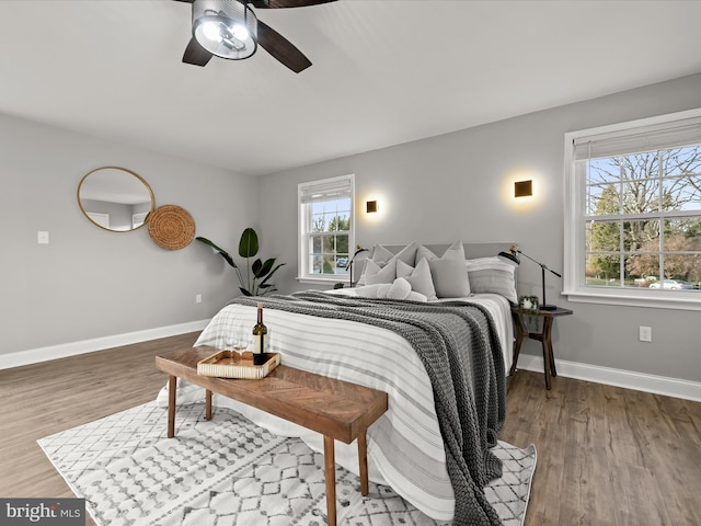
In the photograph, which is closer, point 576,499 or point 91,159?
point 576,499

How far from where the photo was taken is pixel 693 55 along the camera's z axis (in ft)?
7.56

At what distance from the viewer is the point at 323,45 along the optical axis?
7.24 ft

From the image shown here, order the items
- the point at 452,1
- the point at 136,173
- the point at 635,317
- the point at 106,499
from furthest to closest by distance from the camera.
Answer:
the point at 136,173 > the point at 635,317 > the point at 452,1 > the point at 106,499

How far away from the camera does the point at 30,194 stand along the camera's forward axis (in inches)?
136

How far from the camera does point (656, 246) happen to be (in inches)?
110

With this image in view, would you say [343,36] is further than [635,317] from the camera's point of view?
No

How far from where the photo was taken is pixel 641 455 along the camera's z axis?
183 cm

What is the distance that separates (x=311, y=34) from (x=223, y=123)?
5.62 ft

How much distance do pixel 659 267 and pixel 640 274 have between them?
0.44ft

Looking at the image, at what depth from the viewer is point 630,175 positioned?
9.53ft

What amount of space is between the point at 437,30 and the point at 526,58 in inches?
28.9

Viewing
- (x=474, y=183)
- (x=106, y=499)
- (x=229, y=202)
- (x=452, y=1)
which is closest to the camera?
(x=106, y=499)

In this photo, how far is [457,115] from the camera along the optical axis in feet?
10.6

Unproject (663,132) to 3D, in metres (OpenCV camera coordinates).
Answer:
(2.44, -1.02, 2.66)

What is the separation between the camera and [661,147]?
8.75 feet

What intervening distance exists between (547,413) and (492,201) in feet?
6.52

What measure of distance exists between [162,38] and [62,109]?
179 cm

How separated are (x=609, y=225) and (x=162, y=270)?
5052mm

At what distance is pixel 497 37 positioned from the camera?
2109 mm

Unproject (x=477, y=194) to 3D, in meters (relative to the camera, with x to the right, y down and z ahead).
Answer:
(1.30, -0.71, 3.52)

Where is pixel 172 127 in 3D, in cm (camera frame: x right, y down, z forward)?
(-186, -142, 358)

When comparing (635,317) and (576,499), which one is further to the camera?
(635,317)
